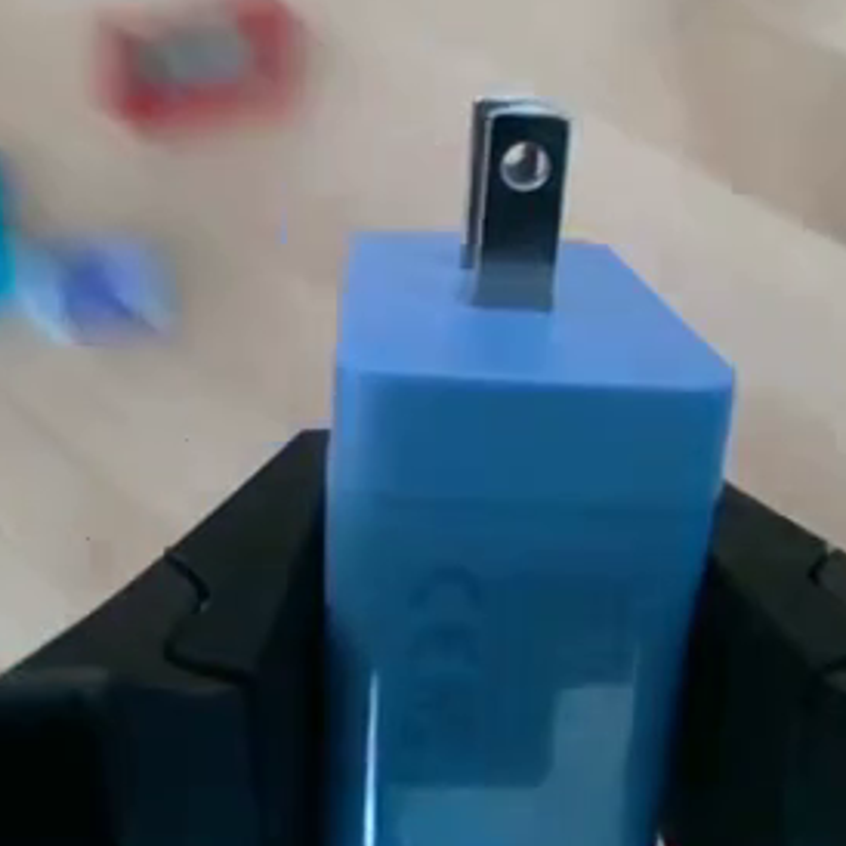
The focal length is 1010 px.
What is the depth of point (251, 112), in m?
0.347
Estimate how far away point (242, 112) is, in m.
0.348
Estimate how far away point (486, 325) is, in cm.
8.0
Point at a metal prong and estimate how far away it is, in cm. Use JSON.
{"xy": [520, 155], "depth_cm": 9.3}
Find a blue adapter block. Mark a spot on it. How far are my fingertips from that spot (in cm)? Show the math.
Where the fingertips would meet: at (481, 475), depth ≈ 10.9 cm
Blue adapter block: at (526, 418), depth ≈ 6.9 cm
Ahead = object depth - fingertip depth = 6.9 - 10.9 = -4.0 cm
Right of the fingertips ≈ -0.1 cm
Down from the fingertips ≈ -1.1 cm
Distance = √(ahead² + right² + down²) = √((-4.0)² + (-0.1)² + (-1.1)²) = 4.1 cm
